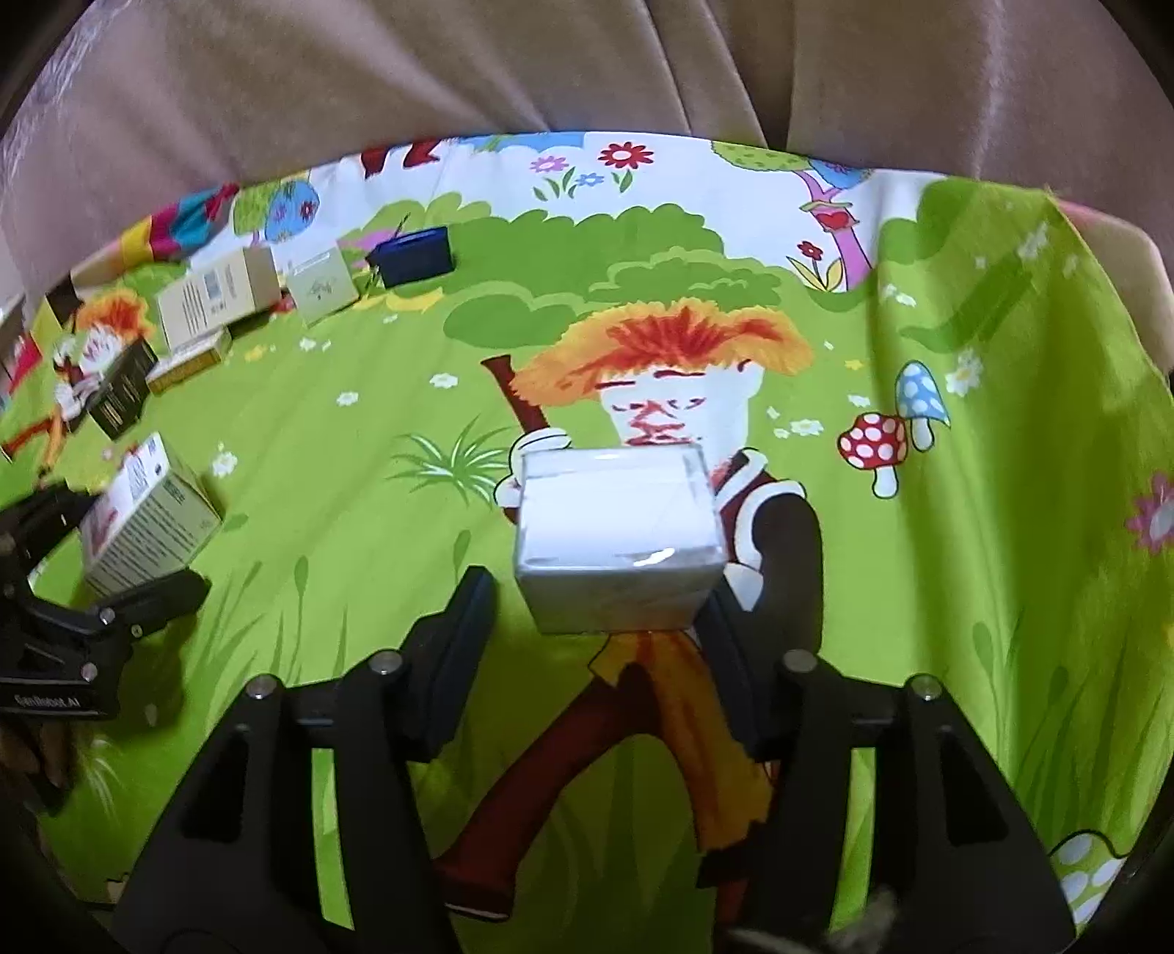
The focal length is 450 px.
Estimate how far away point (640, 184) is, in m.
0.290
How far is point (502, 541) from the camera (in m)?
0.140
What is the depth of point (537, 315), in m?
0.223
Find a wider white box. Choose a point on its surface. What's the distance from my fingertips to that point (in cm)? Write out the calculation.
Where the fingertips would meet: at (595, 583), depth ≈ 12.9 cm
Wider white box: at (621, 541), depth ≈ 9.1 cm
Forward = object depth - fingertip depth = 9.1 - 12.9 = -3.8 cm
Right of the fingertips ≈ 0.5 cm
Down from the fingertips ≈ -1.9 cm
Total distance = √(forward² + right² + down²) = √((-3.8)² + 0.5² + (-1.9)²) = 4.3 cm
